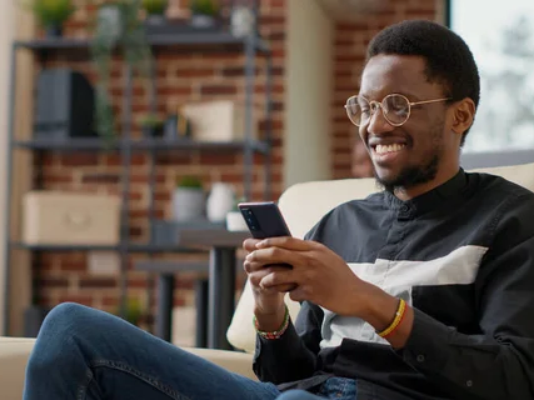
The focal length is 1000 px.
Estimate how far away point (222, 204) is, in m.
4.602
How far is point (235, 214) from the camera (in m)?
2.602
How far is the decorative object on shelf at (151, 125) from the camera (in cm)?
493.0
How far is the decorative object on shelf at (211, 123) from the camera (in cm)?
482.8
